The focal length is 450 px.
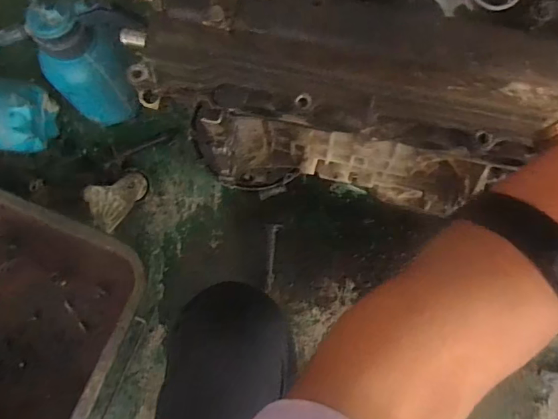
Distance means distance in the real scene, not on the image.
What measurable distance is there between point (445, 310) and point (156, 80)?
0.283 meters

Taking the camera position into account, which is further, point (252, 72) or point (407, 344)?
point (252, 72)

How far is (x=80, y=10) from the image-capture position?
26.53 inches

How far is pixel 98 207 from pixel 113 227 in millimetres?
46

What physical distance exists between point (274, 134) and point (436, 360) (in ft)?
1.566

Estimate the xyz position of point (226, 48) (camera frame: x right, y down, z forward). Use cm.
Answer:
(-3.8, -11.7, 32.9)

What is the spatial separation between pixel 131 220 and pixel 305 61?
23.90 inches

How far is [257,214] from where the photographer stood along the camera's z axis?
2.849ft

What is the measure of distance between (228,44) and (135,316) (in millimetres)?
600

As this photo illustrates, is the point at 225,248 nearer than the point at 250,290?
No

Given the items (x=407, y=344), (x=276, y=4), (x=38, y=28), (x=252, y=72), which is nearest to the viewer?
(x=407, y=344)

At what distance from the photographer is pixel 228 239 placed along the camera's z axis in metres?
0.866

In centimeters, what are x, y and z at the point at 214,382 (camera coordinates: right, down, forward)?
(-6.5, 17.5, 45.9)

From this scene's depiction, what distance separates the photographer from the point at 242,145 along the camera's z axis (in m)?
0.639

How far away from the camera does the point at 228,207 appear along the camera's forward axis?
0.872 m

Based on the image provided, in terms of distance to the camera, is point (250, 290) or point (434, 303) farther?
point (250, 290)

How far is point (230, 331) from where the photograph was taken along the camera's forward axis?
0.477 m

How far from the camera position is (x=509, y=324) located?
196mm

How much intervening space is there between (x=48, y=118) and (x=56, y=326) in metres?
0.388

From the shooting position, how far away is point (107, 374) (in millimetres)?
731

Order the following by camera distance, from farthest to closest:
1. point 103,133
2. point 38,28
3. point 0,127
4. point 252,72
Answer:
1. point 103,133
2. point 0,127
3. point 38,28
4. point 252,72

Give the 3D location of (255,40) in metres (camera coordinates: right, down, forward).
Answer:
(-0.016, -0.117, 0.314)

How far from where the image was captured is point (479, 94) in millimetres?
312
